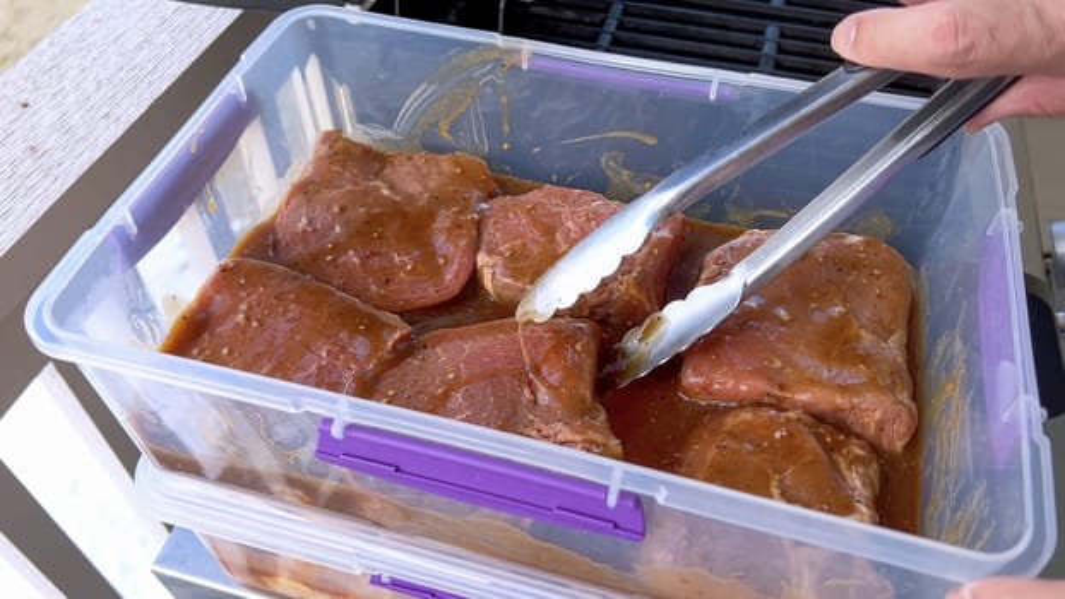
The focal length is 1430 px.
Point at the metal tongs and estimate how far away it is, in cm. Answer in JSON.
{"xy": [783, 240], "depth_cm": 56.4}
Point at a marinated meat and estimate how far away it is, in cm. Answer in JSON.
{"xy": [509, 380], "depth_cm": 58.9}
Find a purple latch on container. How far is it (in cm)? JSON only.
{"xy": [483, 480], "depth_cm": 51.7}
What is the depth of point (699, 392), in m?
0.610
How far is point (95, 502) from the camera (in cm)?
62.3
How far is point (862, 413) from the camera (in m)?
0.595
